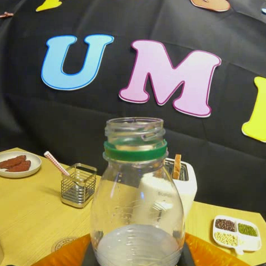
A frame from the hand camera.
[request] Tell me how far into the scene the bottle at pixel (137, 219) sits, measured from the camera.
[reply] Approximately 3.3 inches
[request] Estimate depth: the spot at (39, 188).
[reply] Approximately 19.0 inches
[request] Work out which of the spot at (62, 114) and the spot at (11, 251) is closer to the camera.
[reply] The spot at (11, 251)
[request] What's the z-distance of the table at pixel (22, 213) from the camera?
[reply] Approximately 13.4 inches
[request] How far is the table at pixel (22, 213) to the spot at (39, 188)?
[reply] Approximately 5.7 inches
